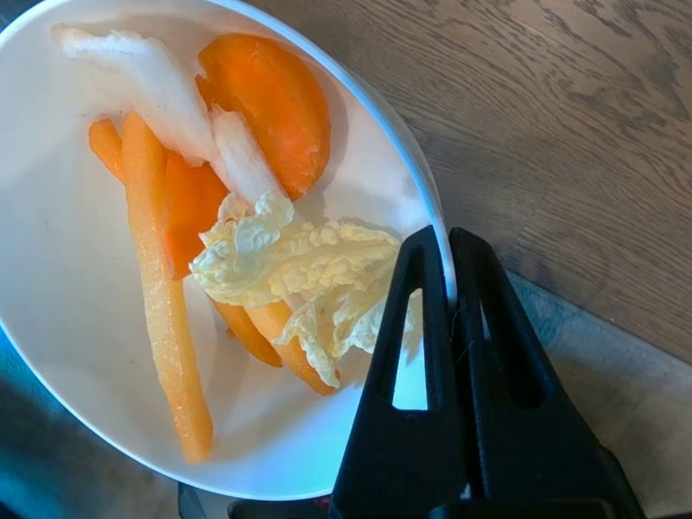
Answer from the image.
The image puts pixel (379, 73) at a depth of sixty-one centimetres.
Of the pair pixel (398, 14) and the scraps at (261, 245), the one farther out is pixel (398, 14).
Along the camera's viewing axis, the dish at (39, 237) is fourteen centimetres out.
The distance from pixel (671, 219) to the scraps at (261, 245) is sixty-five centimetres.
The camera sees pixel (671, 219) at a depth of sixty-one centimetres.
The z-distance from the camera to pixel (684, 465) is seventy-six centimetres.
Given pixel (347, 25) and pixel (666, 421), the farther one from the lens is pixel (666, 421).
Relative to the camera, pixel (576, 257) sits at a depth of sixty-six centimetres.
